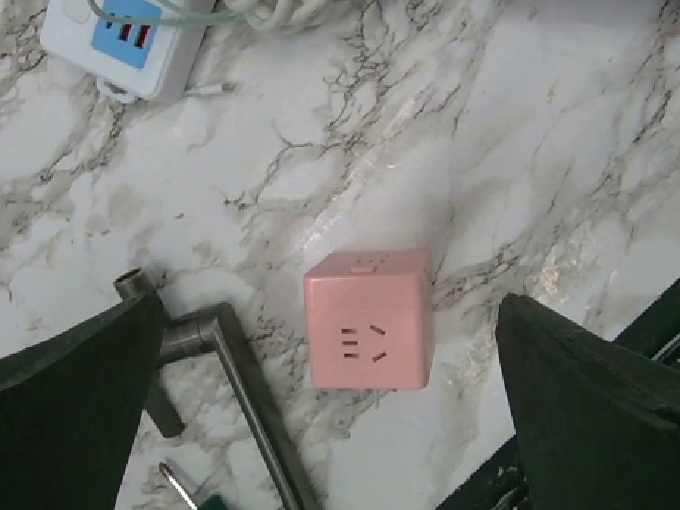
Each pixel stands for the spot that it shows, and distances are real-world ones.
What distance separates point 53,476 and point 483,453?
29.3 cm

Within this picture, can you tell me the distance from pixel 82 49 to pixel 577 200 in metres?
0.28

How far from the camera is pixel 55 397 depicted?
0.10 meters

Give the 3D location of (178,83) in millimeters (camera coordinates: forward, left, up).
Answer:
(325, 92, 98)

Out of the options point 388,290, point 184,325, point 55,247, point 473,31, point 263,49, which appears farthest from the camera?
point 55,247

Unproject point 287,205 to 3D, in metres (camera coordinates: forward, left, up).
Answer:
(0.341, 0.031, 0.030)

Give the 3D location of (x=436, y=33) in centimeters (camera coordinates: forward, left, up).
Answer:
(30.2, -5.2, 11.9)

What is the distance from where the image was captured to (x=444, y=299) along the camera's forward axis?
0.33 m

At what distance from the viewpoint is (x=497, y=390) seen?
1.101 feet

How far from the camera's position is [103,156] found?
363 mm

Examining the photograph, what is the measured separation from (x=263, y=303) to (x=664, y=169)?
237 millimetres

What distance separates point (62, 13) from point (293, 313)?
0.21 metres

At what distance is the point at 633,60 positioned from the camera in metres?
0.28

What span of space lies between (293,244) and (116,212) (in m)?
0.12

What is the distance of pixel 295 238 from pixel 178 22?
0.13 meters

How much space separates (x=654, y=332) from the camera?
31.0cm

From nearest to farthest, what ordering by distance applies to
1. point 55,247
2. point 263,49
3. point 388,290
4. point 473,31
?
point 388,290 → point 473,31 → point 263,49 → point 55,247

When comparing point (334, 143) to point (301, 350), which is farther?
point (301, 350)

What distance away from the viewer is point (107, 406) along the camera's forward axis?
0.12 m

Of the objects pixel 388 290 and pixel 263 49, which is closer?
pixel 388 290

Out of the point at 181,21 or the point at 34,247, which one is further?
the point at 34,247

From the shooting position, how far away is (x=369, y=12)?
308 millimetres

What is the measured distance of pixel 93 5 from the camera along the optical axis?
0.30 metres
